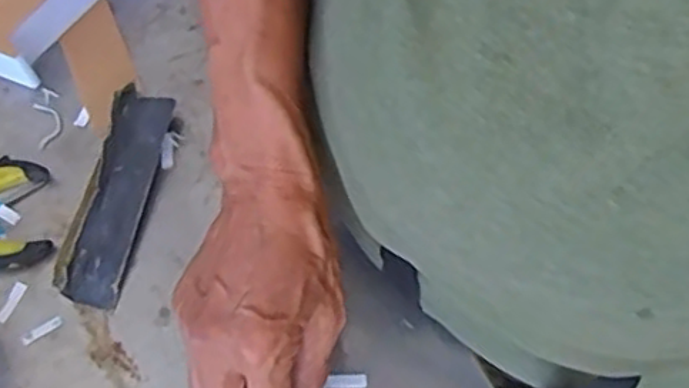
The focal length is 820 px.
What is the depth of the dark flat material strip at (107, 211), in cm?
49.1
